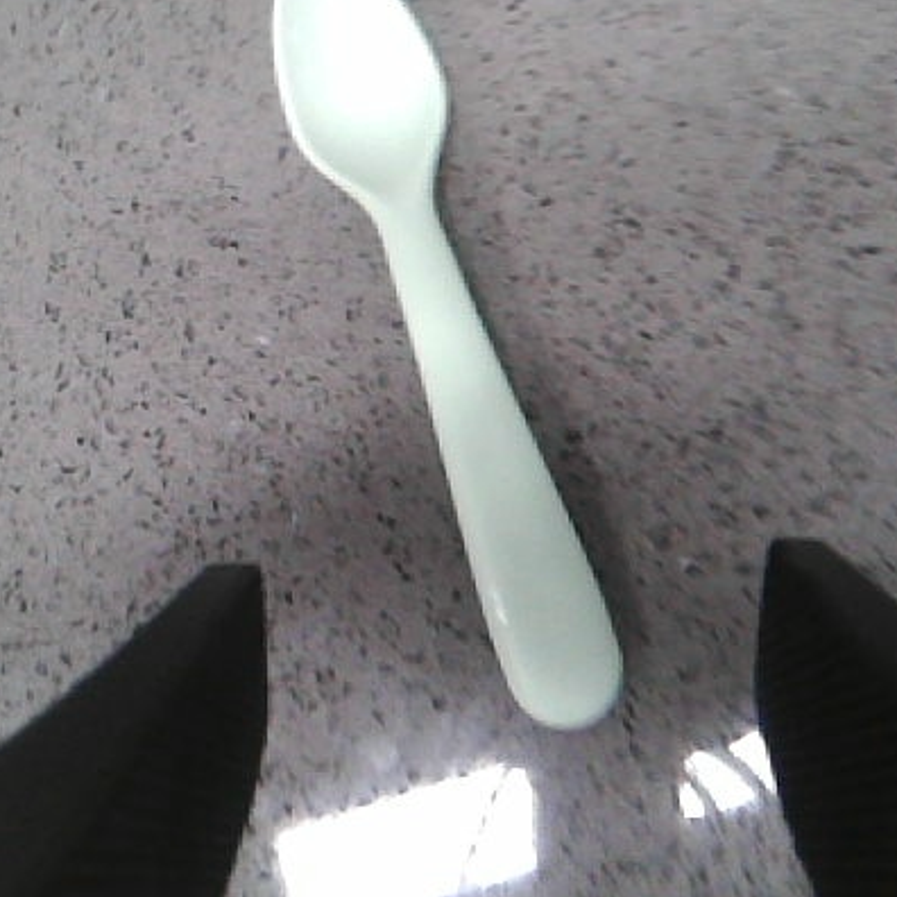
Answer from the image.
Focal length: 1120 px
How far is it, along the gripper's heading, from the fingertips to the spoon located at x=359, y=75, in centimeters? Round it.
14 cm
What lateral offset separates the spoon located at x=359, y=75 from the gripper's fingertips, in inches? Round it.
left: 1 in
